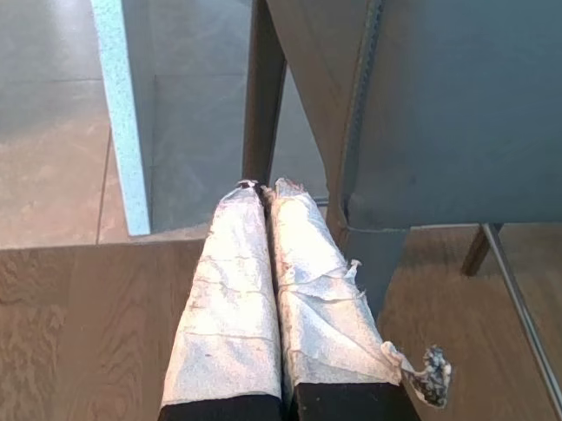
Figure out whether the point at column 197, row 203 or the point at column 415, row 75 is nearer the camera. The point at column 415, row 75
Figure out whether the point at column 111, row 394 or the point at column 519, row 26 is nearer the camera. The point at column 519, row 26
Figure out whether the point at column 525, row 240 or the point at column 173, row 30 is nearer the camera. The point at column 525, row 240
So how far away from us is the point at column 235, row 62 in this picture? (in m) 1.498 meters
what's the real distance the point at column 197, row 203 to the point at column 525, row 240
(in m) 0.608 meters
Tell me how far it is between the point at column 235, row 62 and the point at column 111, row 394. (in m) 0.982 meters
